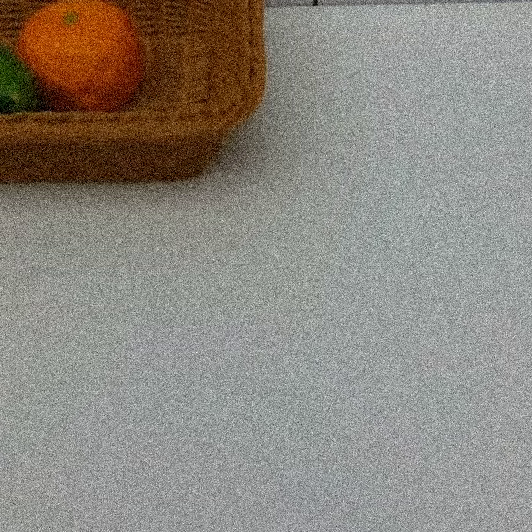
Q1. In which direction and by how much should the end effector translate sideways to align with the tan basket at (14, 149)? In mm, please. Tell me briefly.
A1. Just about 119mm left.

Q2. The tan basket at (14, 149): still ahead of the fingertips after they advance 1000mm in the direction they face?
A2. no

